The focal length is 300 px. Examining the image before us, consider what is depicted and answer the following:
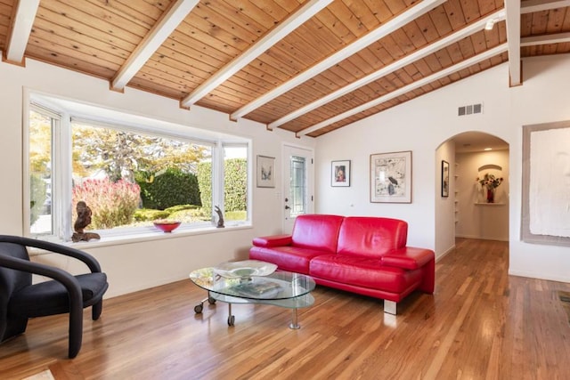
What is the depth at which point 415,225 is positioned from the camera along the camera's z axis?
5.02m

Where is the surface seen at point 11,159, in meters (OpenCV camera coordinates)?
(-2.38, -0.26, 2.59)

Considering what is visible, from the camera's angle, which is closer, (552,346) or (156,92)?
(552,346)

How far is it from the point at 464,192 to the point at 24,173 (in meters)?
8.42

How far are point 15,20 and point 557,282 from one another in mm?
6274

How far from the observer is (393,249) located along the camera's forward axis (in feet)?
10.8

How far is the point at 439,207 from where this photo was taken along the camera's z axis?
5.15 metres

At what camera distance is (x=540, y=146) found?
13.1 ft

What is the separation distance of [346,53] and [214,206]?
114 inches

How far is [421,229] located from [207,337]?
394 centimetres

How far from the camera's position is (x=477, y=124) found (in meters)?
4.51

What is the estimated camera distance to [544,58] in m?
4.06

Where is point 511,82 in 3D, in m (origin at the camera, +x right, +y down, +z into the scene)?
(3.17, -1.51, 4.16)

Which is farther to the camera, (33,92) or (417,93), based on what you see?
(417,93)

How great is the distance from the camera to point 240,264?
3.07 m

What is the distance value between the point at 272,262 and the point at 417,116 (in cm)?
349

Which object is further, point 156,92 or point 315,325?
point 156,92

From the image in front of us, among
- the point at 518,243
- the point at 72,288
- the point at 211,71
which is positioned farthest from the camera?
the point at 518,243

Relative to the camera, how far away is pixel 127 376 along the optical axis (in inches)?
72.6

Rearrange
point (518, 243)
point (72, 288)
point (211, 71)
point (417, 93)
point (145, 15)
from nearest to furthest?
point (72, 288)
point (145, 15)
point (211, 71)
point (518, 243)
point (417, 93)

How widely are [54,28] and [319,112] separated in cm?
365

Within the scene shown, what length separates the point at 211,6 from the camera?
2477 mm

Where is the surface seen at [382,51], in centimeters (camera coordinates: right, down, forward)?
(116, -165, 354)
